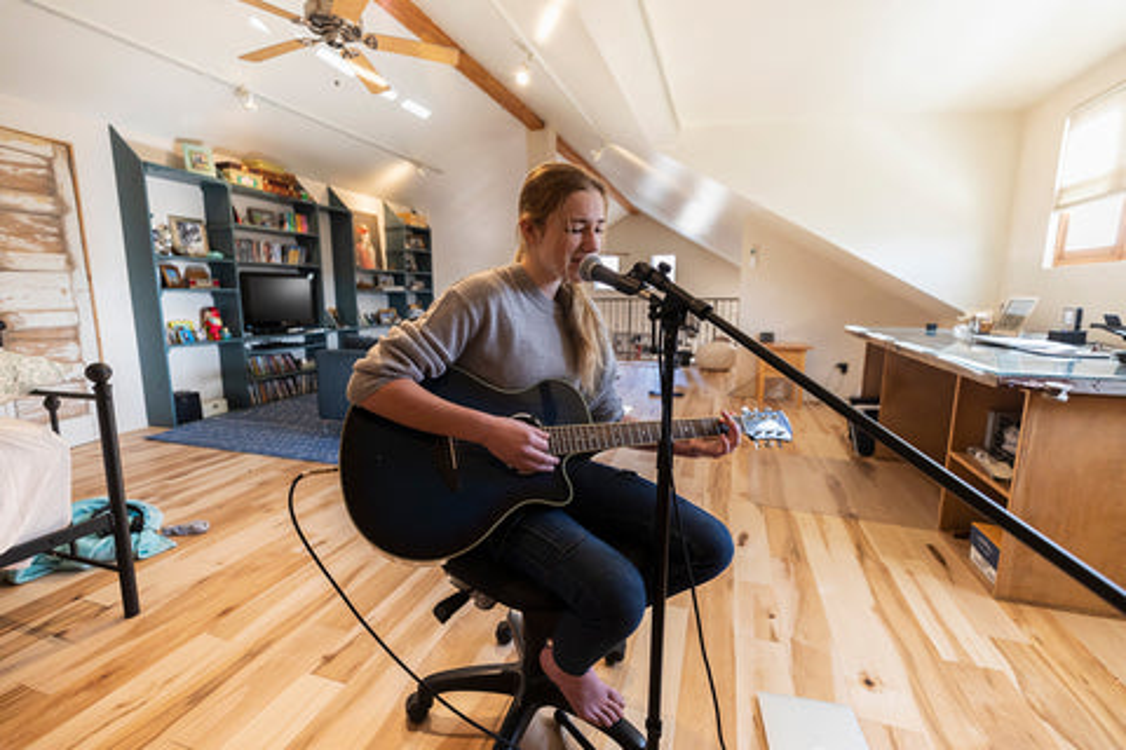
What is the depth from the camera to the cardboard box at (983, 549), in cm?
167.0
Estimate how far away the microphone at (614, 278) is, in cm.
77.9
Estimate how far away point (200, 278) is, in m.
3.975
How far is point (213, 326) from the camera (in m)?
4.045
